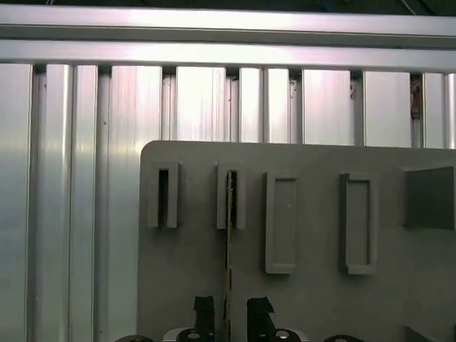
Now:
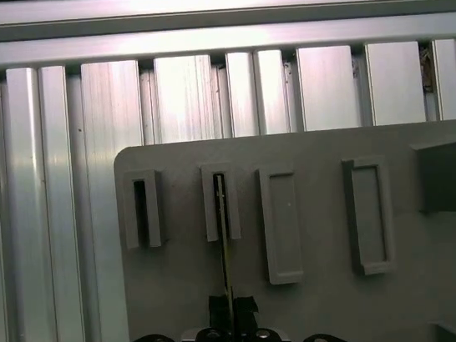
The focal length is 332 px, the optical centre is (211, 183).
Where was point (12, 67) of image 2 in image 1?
[53, 62]
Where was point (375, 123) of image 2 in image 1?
[366, 143]
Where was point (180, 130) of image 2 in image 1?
[194, 131]
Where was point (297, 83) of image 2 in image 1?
[300, 100]
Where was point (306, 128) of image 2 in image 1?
[304, 141]
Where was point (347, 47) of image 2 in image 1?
[347, 72]
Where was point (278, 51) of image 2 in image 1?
[286, 70]
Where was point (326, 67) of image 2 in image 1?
[327, 88]
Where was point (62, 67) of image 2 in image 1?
[95, 67]
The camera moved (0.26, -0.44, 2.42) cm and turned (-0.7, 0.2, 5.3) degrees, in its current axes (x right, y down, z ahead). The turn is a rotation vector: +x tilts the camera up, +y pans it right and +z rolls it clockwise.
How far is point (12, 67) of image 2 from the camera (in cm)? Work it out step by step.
In image 1: (53, 62)
Lens distortion: small
Corrected for the turn = (53, 62) rotated by (0.7, -0.2, -5.3) degrees = (40, 72)
Parallax in x = 40 - 12 = 28 px
Pixels from centre = 40 - 211 = -171 px
Depth = (focal length * move right - pixels from centre * move ahead) / parallax = (332 * 0.26 - (-171) * 2.42) / 28 = (86.32 - (-413.82)) / 28 = 500.14 / 28 = 17.9 cm
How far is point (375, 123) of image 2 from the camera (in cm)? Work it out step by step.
In image 1: (366, 143)
Lens distortion: small
Corrected for the turn = (366, 143) rotated by (0.7, -0.2, -5.3) degrees = (360, 125)
Parallax in x = 360 - 375 = -15 px
Pixels from centre = 360 - 211 = 149 px
Depth = (focal length * move right - pixels from centre * move ahead) / parallax = (332 * 0.26 - 149 * 2.42) / (-15) = (86.32 - 360.58) / (-15) = -274.26 / (-15) = 18.3 cm
